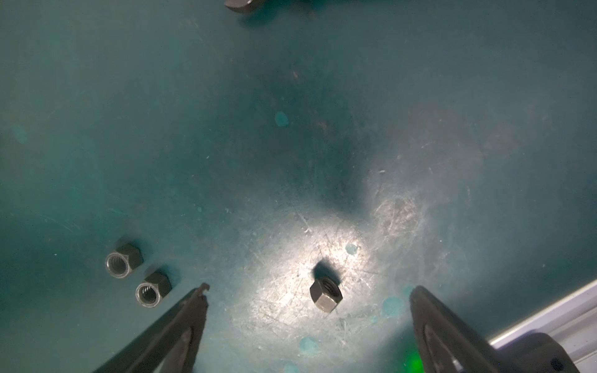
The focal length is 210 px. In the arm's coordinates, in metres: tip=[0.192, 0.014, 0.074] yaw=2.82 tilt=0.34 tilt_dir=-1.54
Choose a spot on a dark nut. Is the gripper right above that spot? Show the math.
Dark nut: at (326, 296)
Going straight down, the gripper lands at: (316, 238)
Gap right in the image ~ 0.009 m
Gap up in the image ~ -0.030 m
Image right, in the arm's axes = (cos(yaw), sin(yaw)) = (cos(2.82), sin(2.82)) = (-0.949, 0.316)
Image up, in the arm's axes = (-sin(yaw), cos(yaw)) = (-0.316, -0.949)
Move = gap right * image right + gap up * image up = 0.009 * (-0.949, 0.316) + (-0.030) * (-0.316, -0.949) = (0.001, 0.031) m
New position = tip + move = (0.192, 0.014) + (0.001, 0.031) = (0.193, 0.045) m
Distance to move = sqrt(0.001**2 + 0.031**2) = 0.031 m
Lined up (within 0.02 m)? 0.031 >= 0.02, so no
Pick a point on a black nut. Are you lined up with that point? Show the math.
Black nut: at (154, 288)
Going straight down, the gripper lands at: (316, 238)
Gap right in the image ~ -0.126 m
Gap up in the image ~ -0.039 m
Image right, in the arm's axes = (cos(yaw), sin(yaw)) = (cos(2.82), sin(2.82)) = (-0.949, 0.316)
Image up, in the arm's axes = (-sin(yaw), cos(yaw)) = (-0.316, -0.949)
Move = gap right * image right + gap up * image up = -0.126 * (-0.949, 0.316) + (-0.039) * (-0.316, -0.949) = (0.132, -0.003) m
New position = tip + move = (0.192, 0.014) + (0.132, -0.003) = (0.324, 0.011) m
Distance to move = sqrt(0.132**2 + (-0.003)**2) = 0.132 m
Lined up (within 0.02 m)? 0.132 >= 0.02, so no
